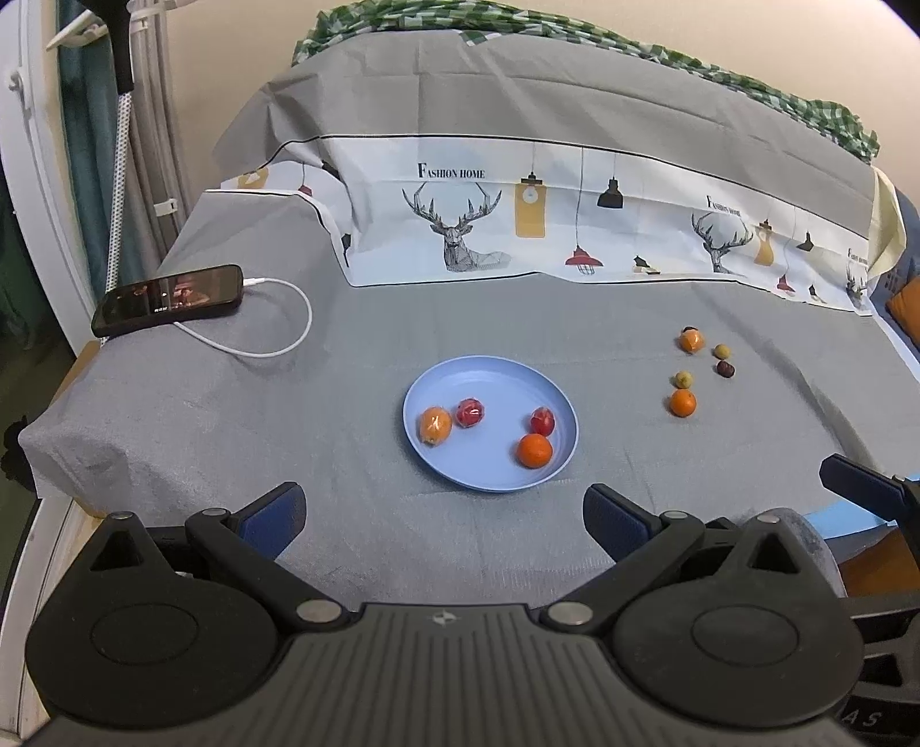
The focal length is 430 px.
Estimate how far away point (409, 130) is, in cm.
67.7
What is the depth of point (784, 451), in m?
0.468
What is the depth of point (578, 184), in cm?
73.8
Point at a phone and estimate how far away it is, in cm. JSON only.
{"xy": [212, 291], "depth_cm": 35.9}
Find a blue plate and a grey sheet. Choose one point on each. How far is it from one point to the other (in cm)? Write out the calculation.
Blue plate: at (474, 457), depth ≈ 45.3 cm
Grey sheet: at (171, 426), depth ≈ 27.5 cm
Difference in the image plane ≈ 24.3 cm
Depth difference = 45.3 − 27.5 = 17.8 cm
Distance = √(difference in the image plane² + depth difference²) = √(24.3² + 17.8²) = 30.1 cm
